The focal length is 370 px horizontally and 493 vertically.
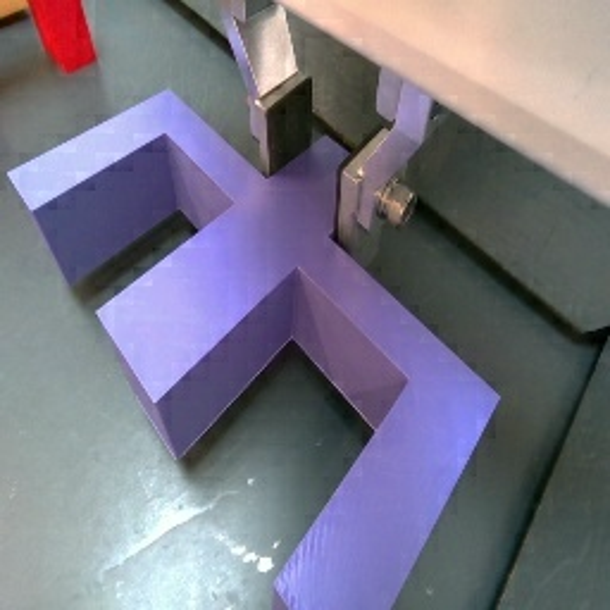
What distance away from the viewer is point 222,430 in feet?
0.449

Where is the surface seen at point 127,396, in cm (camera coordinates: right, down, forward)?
(-6.5, 2.6, 14.0)

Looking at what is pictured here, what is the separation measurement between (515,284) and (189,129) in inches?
6.23

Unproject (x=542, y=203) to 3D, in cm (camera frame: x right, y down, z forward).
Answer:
(10.9, -3.4, 16.5)

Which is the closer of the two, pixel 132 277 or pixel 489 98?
pixel 489 98

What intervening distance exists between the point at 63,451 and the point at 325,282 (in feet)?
0.334

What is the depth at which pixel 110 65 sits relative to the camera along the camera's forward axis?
23.3 cm

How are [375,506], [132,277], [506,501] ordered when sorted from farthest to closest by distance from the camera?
[132,277] → [506,501] → [375,506]

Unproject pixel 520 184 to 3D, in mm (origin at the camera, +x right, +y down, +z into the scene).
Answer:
(101, -41, 168)

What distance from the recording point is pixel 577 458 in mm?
130

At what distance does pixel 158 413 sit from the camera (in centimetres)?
10.3

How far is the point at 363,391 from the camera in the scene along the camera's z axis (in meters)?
0.125

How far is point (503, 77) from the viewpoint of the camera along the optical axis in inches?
2.53

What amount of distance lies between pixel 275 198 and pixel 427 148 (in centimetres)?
9.4

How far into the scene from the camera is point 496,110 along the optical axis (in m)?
0.068

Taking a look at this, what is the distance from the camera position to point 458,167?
7.07 inches

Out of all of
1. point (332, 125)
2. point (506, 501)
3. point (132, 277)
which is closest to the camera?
point (506, 501)

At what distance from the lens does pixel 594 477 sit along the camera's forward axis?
0.123 meters

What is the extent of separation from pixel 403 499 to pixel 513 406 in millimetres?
87

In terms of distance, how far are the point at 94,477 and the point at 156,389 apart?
0.165 feet

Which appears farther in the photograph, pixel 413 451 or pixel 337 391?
pixel 337 391

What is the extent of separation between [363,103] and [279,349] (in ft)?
0.388

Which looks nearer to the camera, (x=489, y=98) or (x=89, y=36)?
(x=489, y=98)
